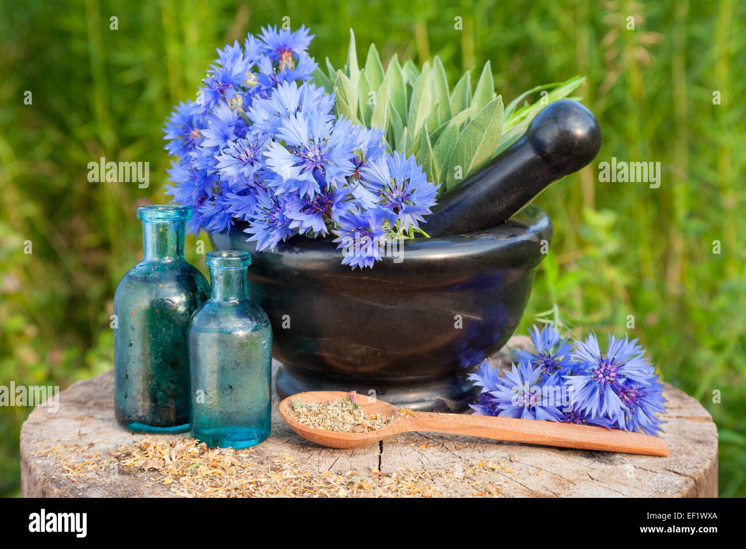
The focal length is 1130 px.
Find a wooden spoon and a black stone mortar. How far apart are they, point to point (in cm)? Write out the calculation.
Wooden spoon: pixel (470, 429), depth ≈ 48.1 cm
Black stone mortar: pixel (422, 286), depth ≈ 46.9 cm
Difference in the image plane ≈ 6.5 cm
Depth difference = 48.1 - 46.9 = 1.2 cm
Straight-line distance = sqrt(difference in the image plane^2 + depth difference^2) = sqrt(6.5^2 + 1.2^2) = 6.6 cm
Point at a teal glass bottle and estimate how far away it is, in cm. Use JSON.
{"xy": [156, 325], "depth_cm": 48.6}
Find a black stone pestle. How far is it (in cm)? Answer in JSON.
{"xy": [519, 171], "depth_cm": 49.3}
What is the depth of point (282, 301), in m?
0.489
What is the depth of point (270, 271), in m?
0.483
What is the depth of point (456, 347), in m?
0.492
